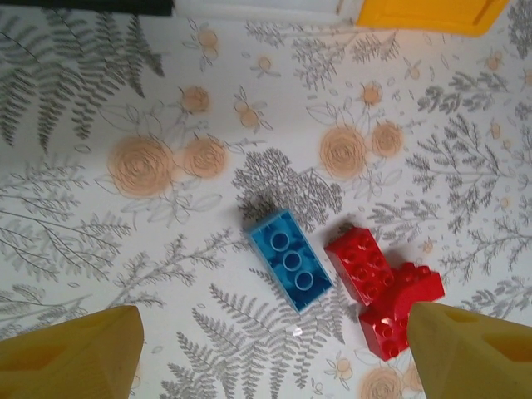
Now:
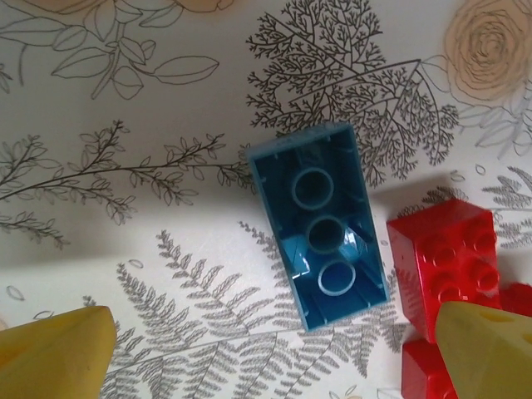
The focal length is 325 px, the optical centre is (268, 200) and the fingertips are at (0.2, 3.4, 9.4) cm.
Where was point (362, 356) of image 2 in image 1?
[337, 330]
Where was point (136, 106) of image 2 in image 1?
[188, 225]
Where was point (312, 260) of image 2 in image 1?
[290, 275]
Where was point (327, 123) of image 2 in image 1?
[278, 209]
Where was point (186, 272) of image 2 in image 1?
[228, 303]
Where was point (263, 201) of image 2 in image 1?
[260, 253]
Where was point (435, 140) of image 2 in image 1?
[333, 201]
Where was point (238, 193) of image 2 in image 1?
[245, 254]
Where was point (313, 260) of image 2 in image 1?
[290, 275]
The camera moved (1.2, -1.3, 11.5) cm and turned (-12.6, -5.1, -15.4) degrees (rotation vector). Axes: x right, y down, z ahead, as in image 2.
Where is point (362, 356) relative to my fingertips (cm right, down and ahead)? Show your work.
Match in image 1: (337, 330)
Lens distortion: small
Without the rotation = (337, 330) rotated by (12.6, 5.1, 15.4) degrees = (336, 271)
Shift in y = 271 - 356 = -85 px
Pixels from centre = 271 - 200 = 71 px
Depth = (focal length * move down - pixels from centre * move ahead) / shift = (325 * (-1.3) - 71 * 11.5) / (-85) = (-422.5 - 816.5) / (-85) = -1239 / (-85) = 14.6 cm
Right of the camera = (x - centre x) * depth / focal length = (362 - 268) * 14.6 / 325 = 4.2 cm
Down from the camera = (y - centre y) * depth / focal length = (356 - 200) * 14.6 / 325 = 7.0 cm
Offset = (right, down, depth) - fingertips = (4.2, 7.0, 14.6) - (0.2, 3.4, 9.4) = (4.0, 3.6, 5.2) cm
Between the fingers? no
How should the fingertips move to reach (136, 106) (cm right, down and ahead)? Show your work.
Match in image 1: (188, 225)
Lens distortion: small
Without the rotation = (188, 225) rotated by (12.6, 5.1, 15.4) degrees = (223, 136)
Shift in x = 223 - 136 = 87 px
Pixels from centre = 223 - 268 = -45 px
Depth = (focal length * move right - pixels from centre * move ahead) / shift = (325 * 1.2 - (-45) * 11.5) / 87 = (390 - (-517.5)) / 87 = 907.5 / 87 = 10.4 cm
Right of the camera = (x - centre x) * depth / focal length = (136 - 268) * 10.4 / 325 = -4.2 cm
Down from the camera = (y - centre y) * depth / focal length = (106 - 200) * 10.4 / 325 = -3.0 cm
Offset = (right, down, depth) - fingertips = (-4.2, -3.0, 10.4) - (0.2, 3.4, 9.4) = (-4.4, -6.4, 1.0) cm
Between the fingers? no
